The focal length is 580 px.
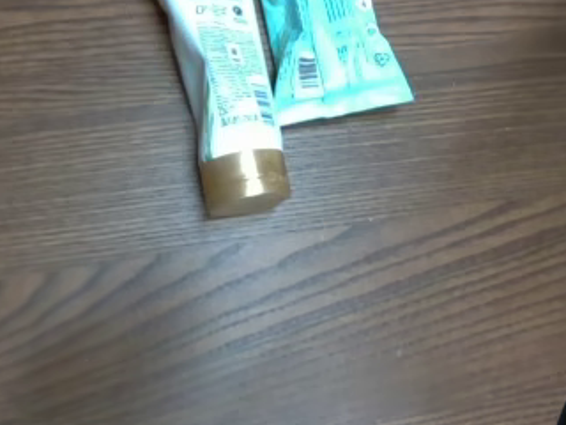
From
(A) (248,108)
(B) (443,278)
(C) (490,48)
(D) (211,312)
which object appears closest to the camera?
(A) (248,108)

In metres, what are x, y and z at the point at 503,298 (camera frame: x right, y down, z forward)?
(0.138, 0.054, 0.372)

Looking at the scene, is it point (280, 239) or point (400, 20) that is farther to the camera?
point (400, 20)

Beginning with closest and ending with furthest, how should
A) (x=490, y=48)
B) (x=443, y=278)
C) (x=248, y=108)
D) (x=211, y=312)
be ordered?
(x=248, y=108) → (x=211, y=312) → (x=443, y=278) → (x=490, y=48)

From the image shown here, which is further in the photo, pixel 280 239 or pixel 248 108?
pixel 280 239

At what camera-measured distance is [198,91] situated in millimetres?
329

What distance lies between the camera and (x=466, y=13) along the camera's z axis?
39.3cm

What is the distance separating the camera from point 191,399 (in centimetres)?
33.0

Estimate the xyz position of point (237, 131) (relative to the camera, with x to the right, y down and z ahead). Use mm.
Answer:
(-24, -43, 305)

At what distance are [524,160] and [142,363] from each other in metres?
0.274

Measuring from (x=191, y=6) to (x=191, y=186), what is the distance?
10.2 centimetres

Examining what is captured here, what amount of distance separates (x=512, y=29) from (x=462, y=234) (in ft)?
0.473

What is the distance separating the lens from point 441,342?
361mm

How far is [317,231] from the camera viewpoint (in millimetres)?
356

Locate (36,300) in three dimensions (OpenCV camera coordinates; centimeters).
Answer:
(-14.3, 5.1, 32.1)

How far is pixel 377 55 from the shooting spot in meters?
0.351

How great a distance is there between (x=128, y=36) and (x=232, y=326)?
0.188 metres

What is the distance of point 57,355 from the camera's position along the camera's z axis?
1.047 feet

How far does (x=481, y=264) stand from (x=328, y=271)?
0.100 m

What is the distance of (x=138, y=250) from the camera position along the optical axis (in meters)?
0.335

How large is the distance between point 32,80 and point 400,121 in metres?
0.229

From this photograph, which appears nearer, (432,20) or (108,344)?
(108,344)

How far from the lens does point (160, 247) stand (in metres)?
0.337
